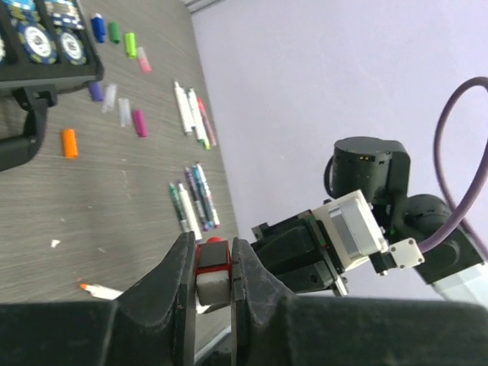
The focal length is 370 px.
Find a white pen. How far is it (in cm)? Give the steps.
Location: (184, 110)
Endpoints: (177, 81), (191, 133)
Apparent size = sqrt((191 - 177)^2 + (133 - 81)^2) = 54 px
Real size: about 10.2 cm
Distance = focal length * real size / apparent size = 370 * 10.2 / 54 = 69.9 cm
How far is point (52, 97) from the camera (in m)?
0.333
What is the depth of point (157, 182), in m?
0.561
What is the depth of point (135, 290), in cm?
8.9
